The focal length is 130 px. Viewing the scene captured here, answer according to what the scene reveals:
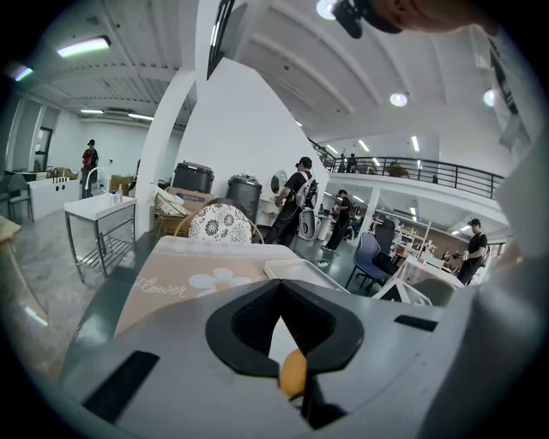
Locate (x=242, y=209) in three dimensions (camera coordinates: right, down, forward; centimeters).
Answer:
(-49.9, -12.3, 186.6)

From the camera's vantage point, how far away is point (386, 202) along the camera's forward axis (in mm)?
5943

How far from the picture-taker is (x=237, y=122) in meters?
2.19

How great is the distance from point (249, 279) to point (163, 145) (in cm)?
192.8

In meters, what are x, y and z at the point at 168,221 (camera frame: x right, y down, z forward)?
(-1.400, 0.048, 1.402)

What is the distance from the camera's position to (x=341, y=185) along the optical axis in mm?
5988

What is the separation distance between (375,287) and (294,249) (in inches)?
65.90

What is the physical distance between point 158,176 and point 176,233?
1434 mm

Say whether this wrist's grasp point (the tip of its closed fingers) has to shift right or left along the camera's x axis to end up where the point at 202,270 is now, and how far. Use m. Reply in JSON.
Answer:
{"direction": "left", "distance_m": 0.231}

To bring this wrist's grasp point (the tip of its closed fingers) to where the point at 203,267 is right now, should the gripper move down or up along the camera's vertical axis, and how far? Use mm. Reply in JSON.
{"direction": "down", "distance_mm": 102}

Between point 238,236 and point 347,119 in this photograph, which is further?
point 347,119

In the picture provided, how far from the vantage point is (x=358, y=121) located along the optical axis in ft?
15.75

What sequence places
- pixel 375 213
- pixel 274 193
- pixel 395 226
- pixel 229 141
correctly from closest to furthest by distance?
pixel 395 226 → pixel 229 141 → pixel 274 193 → pixel 375 213

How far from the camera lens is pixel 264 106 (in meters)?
2.32

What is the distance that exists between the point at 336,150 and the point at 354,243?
238.76 inches

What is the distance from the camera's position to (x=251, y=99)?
214.8 cm

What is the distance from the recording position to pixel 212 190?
7.749 ft

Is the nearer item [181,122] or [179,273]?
[179,273]

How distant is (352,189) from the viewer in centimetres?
583.7

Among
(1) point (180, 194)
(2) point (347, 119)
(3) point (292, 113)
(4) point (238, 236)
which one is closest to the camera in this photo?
(4) point (238, 236)

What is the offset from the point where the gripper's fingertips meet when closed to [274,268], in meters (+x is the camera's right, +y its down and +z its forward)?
(-0.016, 0.138, 0.356)

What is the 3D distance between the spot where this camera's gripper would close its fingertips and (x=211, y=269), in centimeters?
34.9

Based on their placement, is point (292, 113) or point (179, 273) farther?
point (292, 113)

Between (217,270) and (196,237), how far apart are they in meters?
0.45

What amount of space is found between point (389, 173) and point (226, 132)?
548.3 cm

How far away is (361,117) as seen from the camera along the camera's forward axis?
4596 mm

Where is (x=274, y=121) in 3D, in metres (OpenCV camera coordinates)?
(-0.050, -2.181, 2.523)
